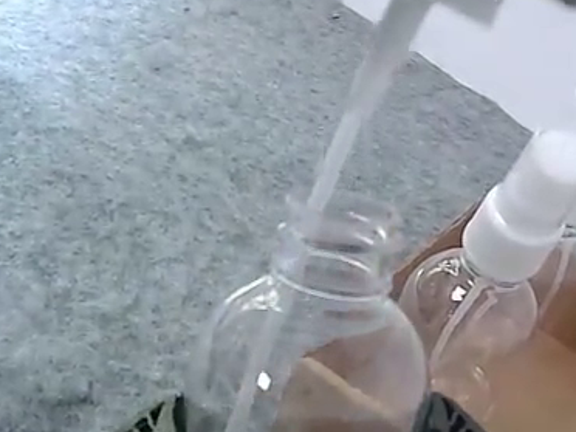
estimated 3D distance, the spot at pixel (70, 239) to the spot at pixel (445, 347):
18 centimetres
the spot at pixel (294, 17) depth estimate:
56 centimetres
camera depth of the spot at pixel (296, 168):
40 centimetres
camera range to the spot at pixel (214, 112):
42 centimetres
